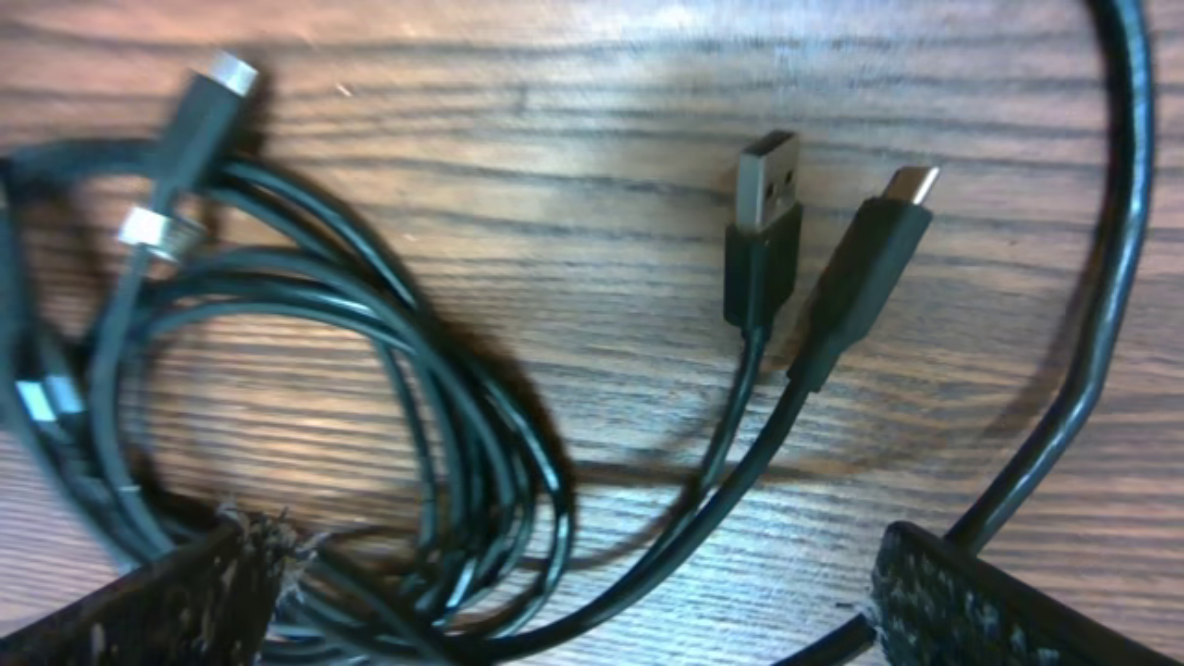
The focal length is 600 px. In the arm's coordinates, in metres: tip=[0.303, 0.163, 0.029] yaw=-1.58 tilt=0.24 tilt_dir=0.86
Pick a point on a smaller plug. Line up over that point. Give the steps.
Smaller plug: pixel (763, 239)
Going straight down, the gripper lands at: (617, 450)
Offset right in the picture: about 0.026 m
Offset up in the picture: about 0.047 m
Picture right, in the arm's axes = (cos(yaw), sin(yaw)) = (cos(-1.58), sin(-1.58)) = (-0.009, -1.000)
Picture up, in the arm's axes = (-sin(yaw), cos(yaw)) = (1.000, -0.009)
Move = offset right * picture right + offset up * picture up = 0.026 * (-0.009, -1.000) + 0.047 * (1.000, -0.009) = (0.047, -0.026) m
New position = tip + move = (0.303, 0.163) + (0.047, -0.026) = (0.350, 0.137) m
Distance to move = sqrt(0.047^2 + (-0.026)^2) = 0.054 m
Lined up before moving (within 0.02 m)? 0.054 >= 0.02, so no
